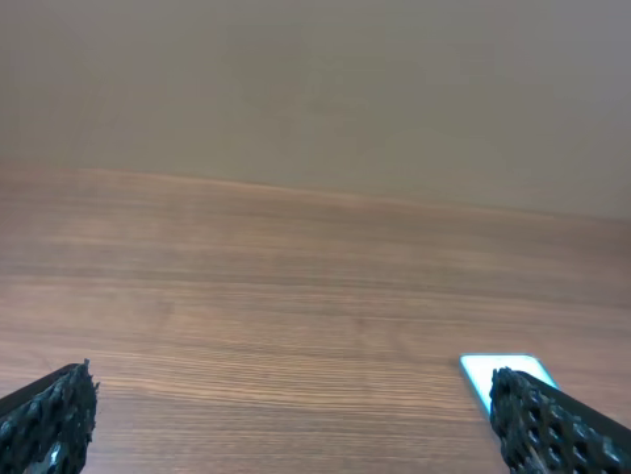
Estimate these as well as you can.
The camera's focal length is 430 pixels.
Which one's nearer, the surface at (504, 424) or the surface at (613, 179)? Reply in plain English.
Looking at the surface at (504, 424) and the surface at (613, 179), what sits nearer the lens is the surface at (504, 424).

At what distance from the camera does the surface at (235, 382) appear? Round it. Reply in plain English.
From the viewpoint of this photo, the surface at (235, 382) is 0.31 metres away.

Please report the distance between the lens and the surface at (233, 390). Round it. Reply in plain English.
The camera's distance to the surface at (233, 390) comes out to 0.30 metres.

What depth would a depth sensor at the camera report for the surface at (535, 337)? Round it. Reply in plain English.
The camera is separated from the surface at (535, 337) by 0.41 metres.

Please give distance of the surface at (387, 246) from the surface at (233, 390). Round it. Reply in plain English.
The direct distance between the surface at (387, 246) and the surface at (233, 390) works out to 0.28 metres.

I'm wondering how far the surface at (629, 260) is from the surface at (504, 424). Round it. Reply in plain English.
As the crow flies, the surface at (504, 424) to the surface at (629, 260) is 0.61 metres.

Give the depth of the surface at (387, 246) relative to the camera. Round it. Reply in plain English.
As far as I can tell, the surface at (387, 246) is 0.52 metres from the camera.

